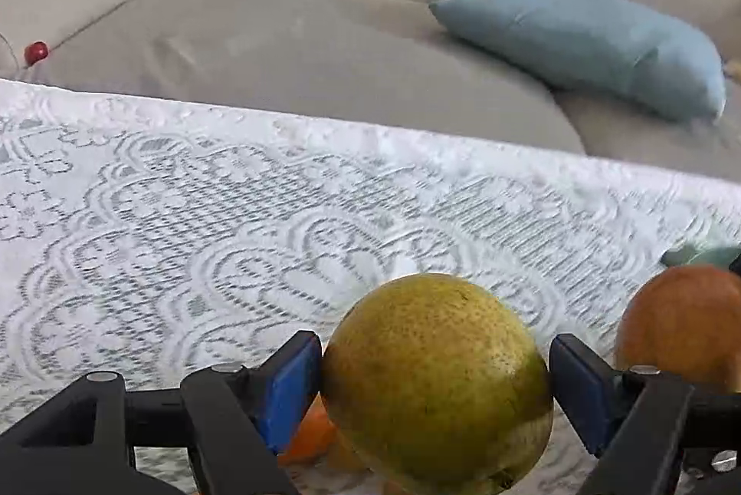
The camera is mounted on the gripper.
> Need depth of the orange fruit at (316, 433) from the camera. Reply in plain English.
From the look of it, the orange fruit at (316, 433) is 22.8 centimetres from the camera.
